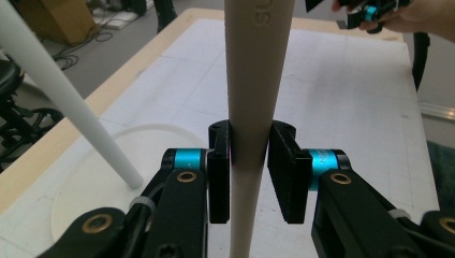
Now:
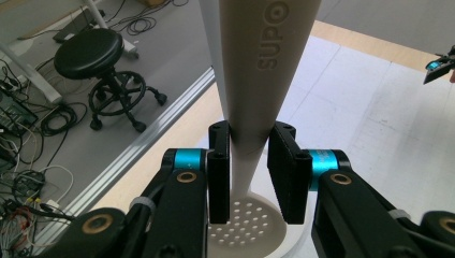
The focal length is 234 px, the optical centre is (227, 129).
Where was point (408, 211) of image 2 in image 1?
hidden
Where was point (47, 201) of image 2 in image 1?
out of view
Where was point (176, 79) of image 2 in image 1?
hidden
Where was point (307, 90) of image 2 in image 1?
[210, 63]
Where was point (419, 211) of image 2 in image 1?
hidden
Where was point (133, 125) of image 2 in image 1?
hidden
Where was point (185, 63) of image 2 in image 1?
hidden
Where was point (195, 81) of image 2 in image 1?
hidden
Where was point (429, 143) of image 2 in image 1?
[337, 86]
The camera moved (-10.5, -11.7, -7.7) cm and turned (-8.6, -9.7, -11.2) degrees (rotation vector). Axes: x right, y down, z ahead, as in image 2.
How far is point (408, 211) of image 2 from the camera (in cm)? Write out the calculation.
Same point in image 1: hidden, so can't triangulate
Depth ≈ 38.2 cm
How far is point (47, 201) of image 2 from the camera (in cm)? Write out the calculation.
Same point in image 1: out of view, so can't triangulate
Depth ≈ 116.3 cm
